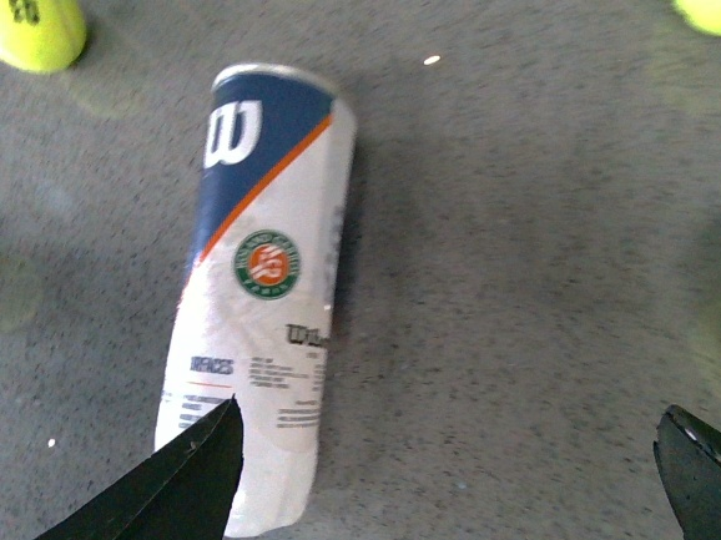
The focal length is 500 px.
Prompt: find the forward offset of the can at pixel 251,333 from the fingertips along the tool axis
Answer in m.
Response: About 0.101 m.

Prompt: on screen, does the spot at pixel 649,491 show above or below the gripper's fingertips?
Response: The spot at pixel 649,491 appears below the gripper's fingertips in the image.

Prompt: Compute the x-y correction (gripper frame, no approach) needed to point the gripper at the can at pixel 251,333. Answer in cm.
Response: To line the gripper up with the can at pixel 251,333 in its own frame, it should move 7.1 cm left and 4.7 cm down.

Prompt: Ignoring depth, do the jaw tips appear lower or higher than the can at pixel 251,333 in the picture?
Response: The jaw tips are lower in the picture.

